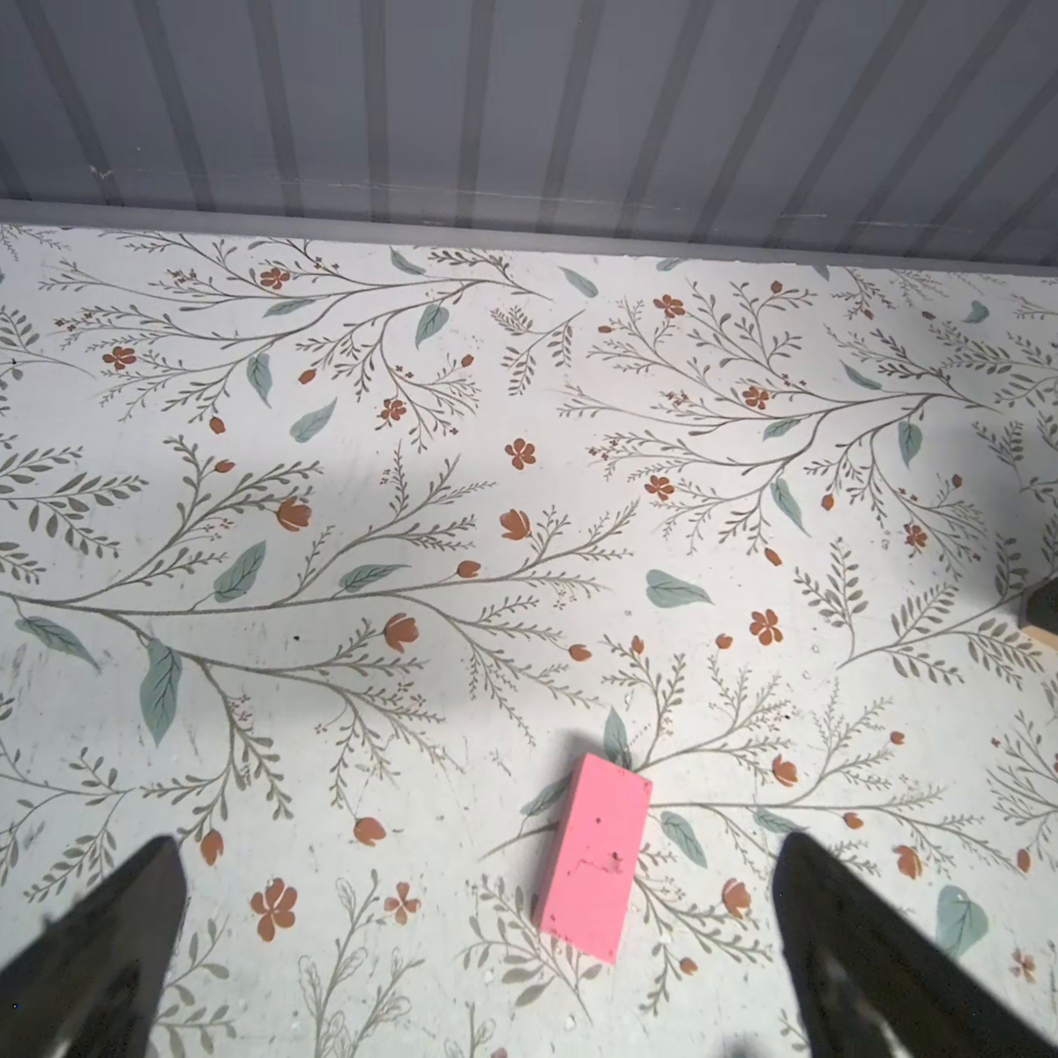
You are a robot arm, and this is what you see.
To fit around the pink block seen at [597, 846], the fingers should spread 3.0 cm.
